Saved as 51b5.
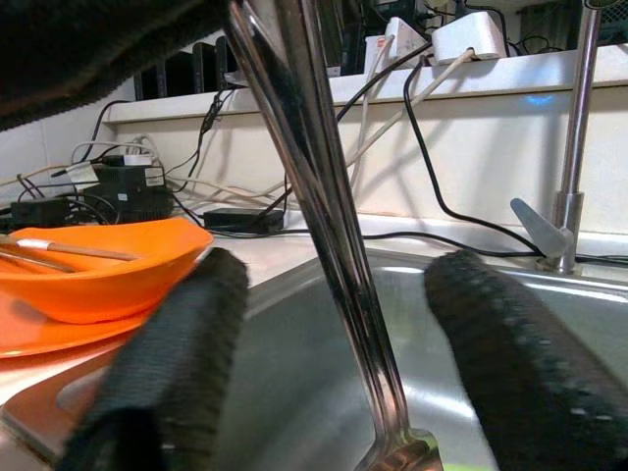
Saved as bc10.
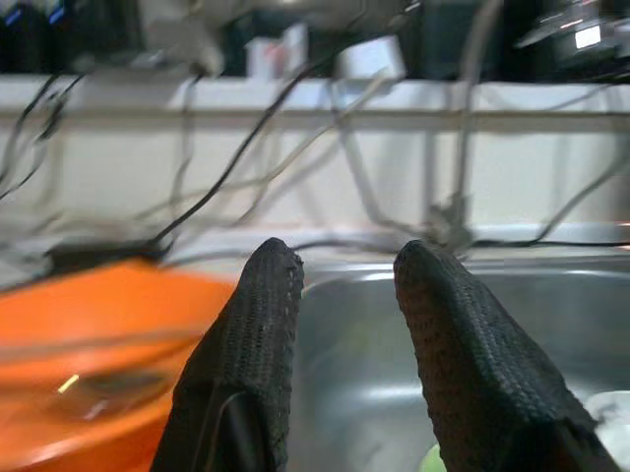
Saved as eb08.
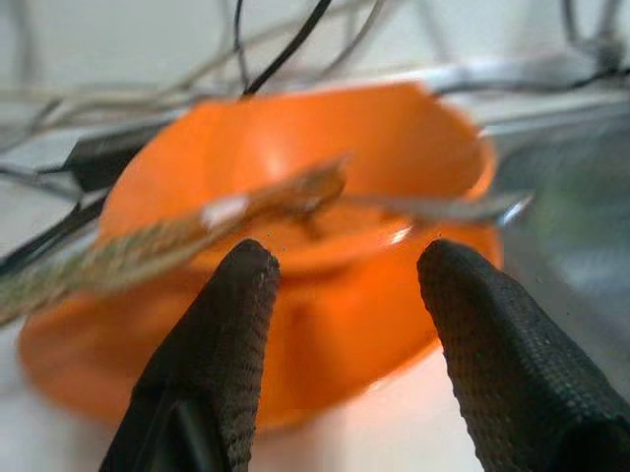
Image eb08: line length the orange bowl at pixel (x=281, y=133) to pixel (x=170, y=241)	6.1 inches
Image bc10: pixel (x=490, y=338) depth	2.5 inches
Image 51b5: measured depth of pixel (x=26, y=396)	8.8 inches
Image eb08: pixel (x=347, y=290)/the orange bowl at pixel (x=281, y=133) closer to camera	pixel (x=347, y=290)
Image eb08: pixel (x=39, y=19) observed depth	12.3 inches
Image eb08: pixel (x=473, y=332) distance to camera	2.9 inches
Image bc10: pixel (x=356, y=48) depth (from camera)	19.2 inches
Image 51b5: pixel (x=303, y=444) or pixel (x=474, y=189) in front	pixel (x=303, y=444)
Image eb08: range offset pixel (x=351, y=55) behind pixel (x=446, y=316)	11.0 inches
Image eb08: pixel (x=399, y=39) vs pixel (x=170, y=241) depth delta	9.1 inches
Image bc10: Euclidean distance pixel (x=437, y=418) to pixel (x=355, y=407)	17.6 inches
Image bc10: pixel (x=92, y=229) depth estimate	21.2 inches
